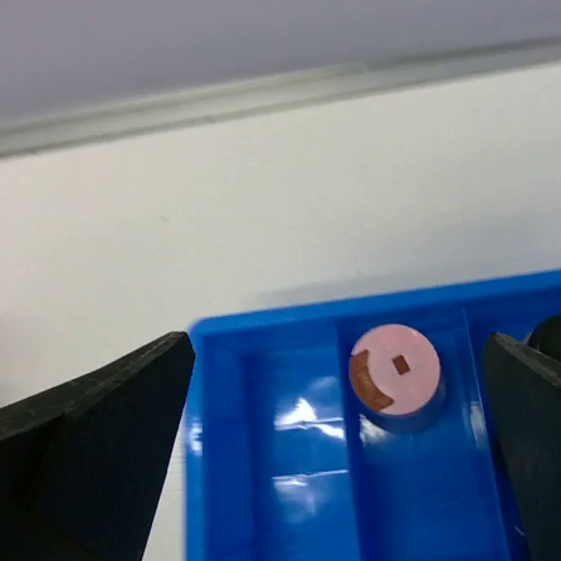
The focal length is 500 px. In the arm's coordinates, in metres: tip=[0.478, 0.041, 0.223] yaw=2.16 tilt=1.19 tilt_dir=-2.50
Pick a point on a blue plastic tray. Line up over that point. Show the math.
Blue plastic tray: at (303, 489)
Where the gripper would land: (365, 385)
Error right in the picture ≈ -0.052 m
Error up in the picture ≈ -0.059 m
Picture right, in the arm's axes = (cos(yaw), sin(yaw)) = (cos(2.16), sin(2.16)) = (-0.556, 0.831)
Picture up, in the arm's axes = (-sin(yaw), cos(yaw)) = (-0.831, -0.556)
Move = error right · picture right + error up · picture up = -0.052 · (-0.556, 0.831) + (-0.059) · (-0.831, -0.556) = (0.078, -0.010) m
New position = tip + move = (0.478, 0.041) + (0.078, -0.010) = (0.556, 0.031) m
Distance to move = √(0.078² + (-0.010)²) = 0.079 m
Lined up already (within 0.02 m)? 0.079 ≥ 0.02, so no
